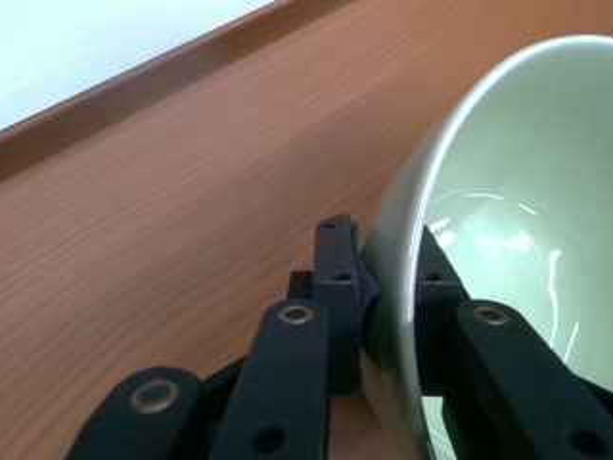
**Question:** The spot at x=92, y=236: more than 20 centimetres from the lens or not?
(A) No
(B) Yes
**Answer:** (A)

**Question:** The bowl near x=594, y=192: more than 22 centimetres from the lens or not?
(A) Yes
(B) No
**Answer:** (B)

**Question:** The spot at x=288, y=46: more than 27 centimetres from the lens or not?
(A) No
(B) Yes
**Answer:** (A)

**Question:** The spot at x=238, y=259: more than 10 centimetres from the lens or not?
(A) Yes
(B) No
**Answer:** (A)

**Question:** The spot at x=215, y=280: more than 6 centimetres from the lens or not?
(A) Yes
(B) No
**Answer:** (A)

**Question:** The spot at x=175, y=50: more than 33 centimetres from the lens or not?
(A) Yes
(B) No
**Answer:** (B)

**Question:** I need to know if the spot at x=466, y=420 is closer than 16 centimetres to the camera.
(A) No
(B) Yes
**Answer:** (B)

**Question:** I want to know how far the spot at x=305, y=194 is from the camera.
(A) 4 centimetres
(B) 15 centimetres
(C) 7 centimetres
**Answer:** (B)

